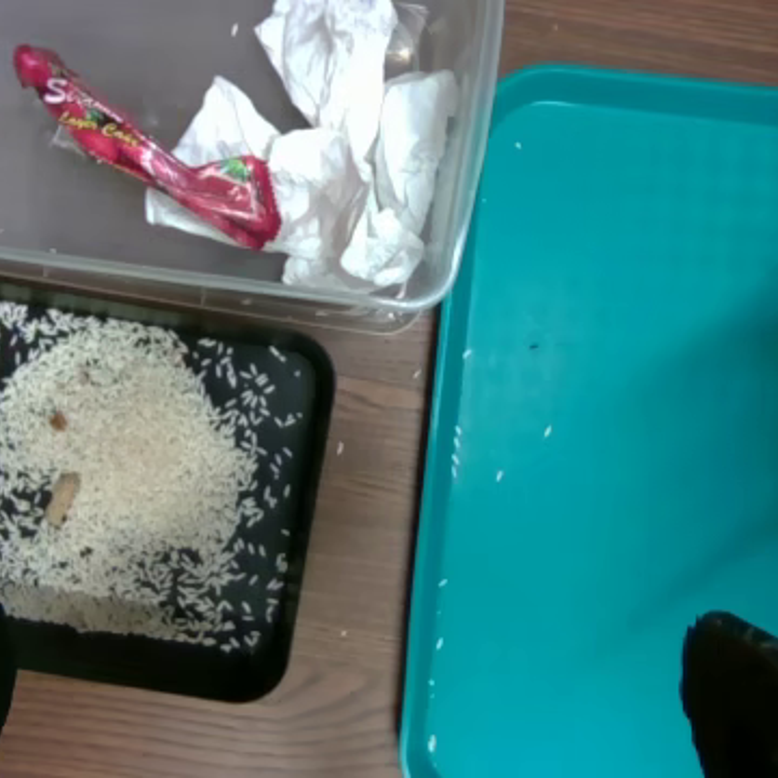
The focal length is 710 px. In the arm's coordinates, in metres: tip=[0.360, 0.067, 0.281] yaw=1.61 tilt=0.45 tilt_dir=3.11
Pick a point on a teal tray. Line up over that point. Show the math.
Teal tray: pixel (664, 433)
Where the gripper would land: (331, 450)
Offset right in the picture ≈ 0.183 m
Offset up in the picture ≈ 0.011 m
Picture right, in the arm's axes = (cos(yaw), sin(yaw)) = (cos(1.61), sin(1.61)) = (-0.039, 0.999)
Picture up, in the arm's axes = (-sin(yaw), cos(yaw)) = (-0.999, -0.039)
Move = offset right · picture right + offset up · picture up = 0.183 · (-0.039, 0.999) + 0.011 · (-0.999, -0.039) = (-0.018, 0.182) m
Target = tip + move = (0.360, 0.067) + (-0.018, 0.182) = (0.342, 0.249) m
Length of the move = √((-0.018)² + 0.182²) = 0.183 m
Lined up before moving (within 0.02 m)? 0.183 ≥ 0.02, so no
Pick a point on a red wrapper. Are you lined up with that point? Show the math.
Red wrapper: pixel (223, 191)
Where the gripper would land: (331, 450)
Offset right in the picture ≈ -0.054 m
Offset up in the picture ≈ 0.129 m
Picture right, in the arm's axes = (cos(yaw), sin(yaw)) = (cos(1.61), sin(1.61)) = (-0.039, 0.999)
Picture up, in the arm's axes = (-sin(yaw), cos(yaw)) = (-0.999, -0.039)
Move = offset right · picture right + offset up · picture up = -0.054 · (-0.039, 0.999) + 0.129 · (-0.999, -0.039) = (-0.127, -0.059) m
Target = tip + move = (0.360, 0.067) + (-0.127, -0.059) = (0.233, 0.008) m
Length of the move = √((-0.127)² + (-0.059)²) = 0.140 m
Lined up (within 0.02 m)? 0.140 ≥ 0.02, so no
